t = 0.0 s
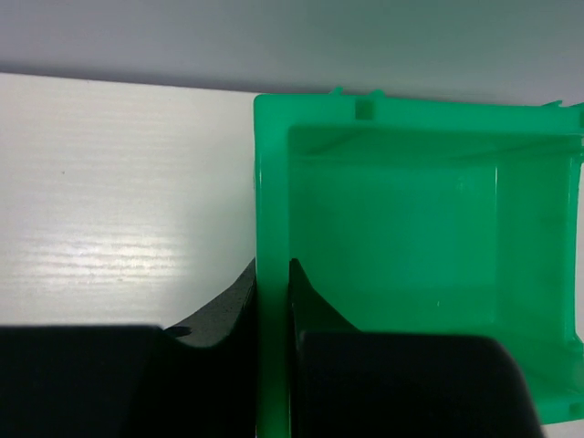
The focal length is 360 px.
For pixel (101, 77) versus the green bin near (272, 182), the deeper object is pixel (101, 77).
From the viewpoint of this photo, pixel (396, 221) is 200 millimeters away.
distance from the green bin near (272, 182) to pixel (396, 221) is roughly 112 millimeters
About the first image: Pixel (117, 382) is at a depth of 32 millimeters.
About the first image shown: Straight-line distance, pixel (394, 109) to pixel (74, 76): 176 millimeters.
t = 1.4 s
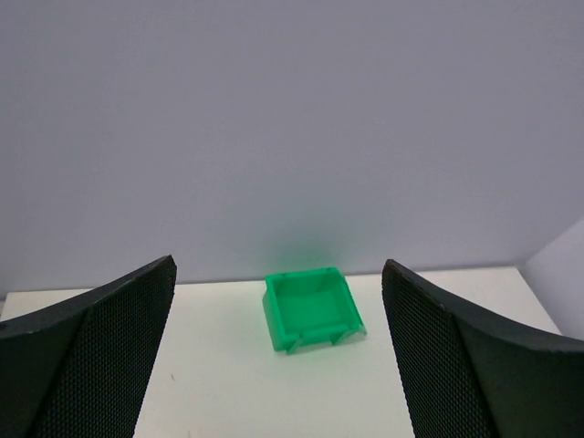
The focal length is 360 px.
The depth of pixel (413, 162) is 520 millimeters.
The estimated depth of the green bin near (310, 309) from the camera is 674 millimeters.
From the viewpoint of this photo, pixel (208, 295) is 649 millimeters away.
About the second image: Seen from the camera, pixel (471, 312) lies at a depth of 90 millimeters.
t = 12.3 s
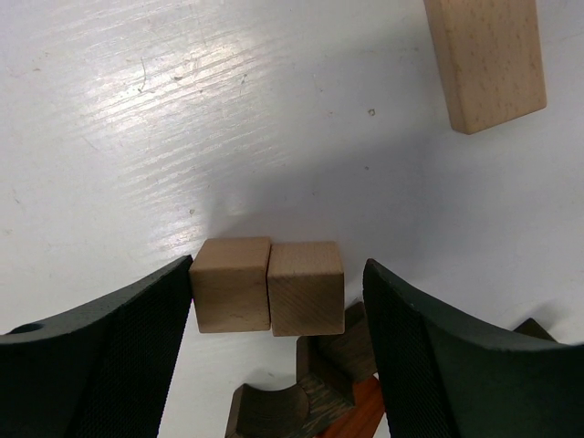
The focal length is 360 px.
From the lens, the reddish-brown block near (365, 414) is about 182 millimeters away.
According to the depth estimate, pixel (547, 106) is 141 millimeters from the camera.
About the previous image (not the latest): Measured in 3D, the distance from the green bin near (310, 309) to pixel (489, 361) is 623 millimeters.
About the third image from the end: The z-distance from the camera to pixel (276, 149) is 109 millimeters.
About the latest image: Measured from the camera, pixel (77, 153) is 152 millimeters away.
